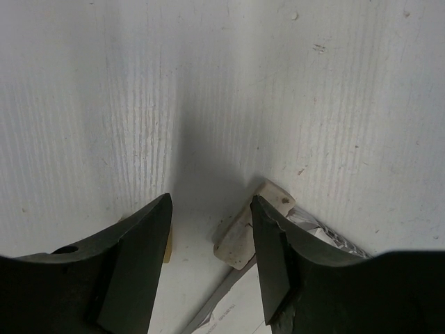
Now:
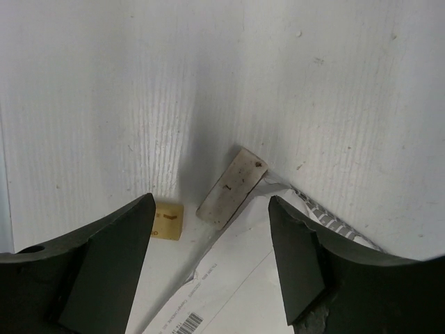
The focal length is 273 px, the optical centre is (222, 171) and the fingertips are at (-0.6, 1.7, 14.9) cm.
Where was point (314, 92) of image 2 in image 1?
[315, 84]
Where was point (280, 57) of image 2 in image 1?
[273, 44]
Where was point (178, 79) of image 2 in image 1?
[154, 78]
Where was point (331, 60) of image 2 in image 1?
[333, 46]
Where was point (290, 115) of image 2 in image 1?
[288, 113]
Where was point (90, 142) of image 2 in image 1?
[55, 158]
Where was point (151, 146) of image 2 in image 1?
[129, 158]
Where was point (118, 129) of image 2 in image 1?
[89, 141]
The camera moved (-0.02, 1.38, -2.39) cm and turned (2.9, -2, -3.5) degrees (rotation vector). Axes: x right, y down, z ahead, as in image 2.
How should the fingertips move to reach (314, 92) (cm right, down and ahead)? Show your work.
Same point in image 1: (315, 84)
Lens distortion: small
With the camera's turn undone = (315, 84) rotated by (-2.9, 2, 3.5) degrees = (329, 104)
Shift in x = 329 - 314 = 15 px
Pixels from centre = 329 - 222 = 107 px
Depth = (focal length · move right - pixels from centre · move ahead) / shift = (273 · (-0.02) - 107 · (-2.39)) / 15 = (-5.46 - (-255.73)) / 15 = 250.27 / 15 = 16.7 cm
Right of the camera = (x - centre x) · depth / focal length = (314 - 222) · 16.7 / 273 = 5.6 cm
Down from the camera = (y - centre y) · depth / focal length = (92 - 171) · 16.7 / 273 = -4.8 cm
From the fingertips = (right, down, depth) - fingertips = (5.6, -4.8, 16.7) - (-0.6, 1.7, 14.9) = (6.2, -6.5, 1.8) cm
Between the fingers? no
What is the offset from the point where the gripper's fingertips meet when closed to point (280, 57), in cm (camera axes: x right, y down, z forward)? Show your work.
Same point in image 1: (273, 44)
Lens distortion: small
With the camera's turn undone = (273, 44) rotated by (-2.9, 2, 3.5) degrees = (289, 63)
Shift in x = 289 - 280 = 9 px, too small to triangulate
Depth ≈ 16.4 cm
Right of the camera = (x - centre x) · depth / focal length = (280 - 222) · 16.4 / 273 = 3.5 cm
Down from the camera = (y - centre y) · depth / focal length = (57 - 171) · 16.4 / 273 = -6.8 cm
From the fingertips = (right, down, depth) - fingertips = (3.5, -6.8, 16.4) - (-0.6, 1.7, 14.9) = (4.1, -8.5, 1.5) cm
Between the fingers? no
